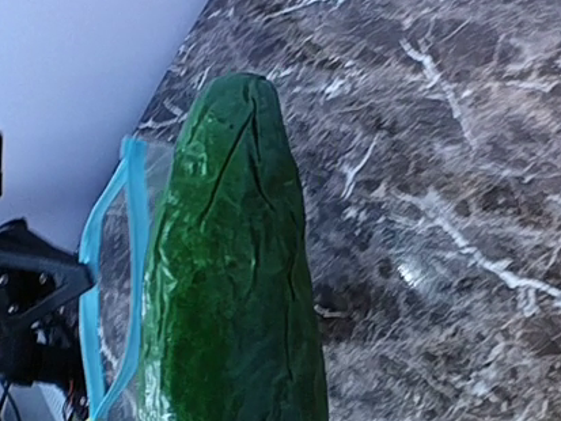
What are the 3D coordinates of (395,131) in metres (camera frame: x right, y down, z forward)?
(0.113, -0.078, 0.443)

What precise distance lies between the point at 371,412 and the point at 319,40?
436 millimetres

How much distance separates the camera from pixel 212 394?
8.4cm

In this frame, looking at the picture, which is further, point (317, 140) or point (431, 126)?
point (317, 140)

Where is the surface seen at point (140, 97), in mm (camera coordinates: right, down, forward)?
(-257, -215, 825)

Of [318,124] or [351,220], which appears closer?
[351,220]

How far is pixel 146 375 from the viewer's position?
0.089 metres

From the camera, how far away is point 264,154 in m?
0.108

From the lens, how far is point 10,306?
0.265m

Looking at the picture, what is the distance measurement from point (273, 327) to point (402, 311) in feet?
0.993

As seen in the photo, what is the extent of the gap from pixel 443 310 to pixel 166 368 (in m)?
0.307

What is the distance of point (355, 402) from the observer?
1.186ft

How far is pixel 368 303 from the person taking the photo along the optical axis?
15.45 inches

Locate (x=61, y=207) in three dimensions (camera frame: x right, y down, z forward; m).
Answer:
(-0.389, -0.011, 0.768)

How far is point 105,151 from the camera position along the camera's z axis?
80.2 centimetres

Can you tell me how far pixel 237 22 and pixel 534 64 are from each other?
1.570 ft

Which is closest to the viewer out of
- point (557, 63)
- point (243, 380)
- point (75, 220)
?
point (243, 380)

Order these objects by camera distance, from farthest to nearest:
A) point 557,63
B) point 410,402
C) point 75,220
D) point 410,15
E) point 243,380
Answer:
point 75,220
point 410,15
point 557,63
point 410,402
point 243,380

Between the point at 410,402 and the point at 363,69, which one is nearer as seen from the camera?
the point at 410,402

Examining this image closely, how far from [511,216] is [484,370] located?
121 millimetres

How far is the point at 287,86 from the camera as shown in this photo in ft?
1.866

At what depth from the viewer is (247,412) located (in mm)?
84

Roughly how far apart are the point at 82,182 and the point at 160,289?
2.529 ft
